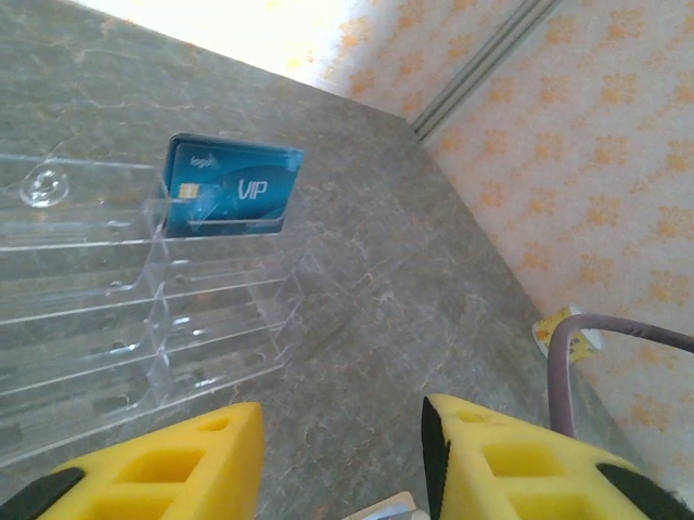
fingers-to-blue credit card vertical offset, gripper frame (cm; use signs: + is down): -0.1
depth of the blue credit card (cm): 25.5
required lateral move for the blue credit card: left
